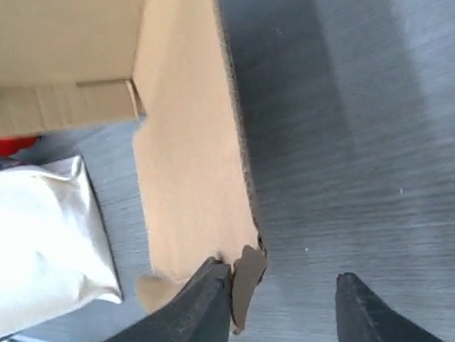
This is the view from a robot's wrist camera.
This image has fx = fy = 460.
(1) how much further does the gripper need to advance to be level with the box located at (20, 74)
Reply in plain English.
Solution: 156 mm.
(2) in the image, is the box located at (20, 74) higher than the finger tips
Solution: Yes.
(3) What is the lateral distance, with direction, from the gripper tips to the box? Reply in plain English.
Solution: Looks like 156 mm left.
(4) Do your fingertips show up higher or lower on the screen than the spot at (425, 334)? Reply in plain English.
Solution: In the picture, the fingertips appear higher than the spot at (425, 334).
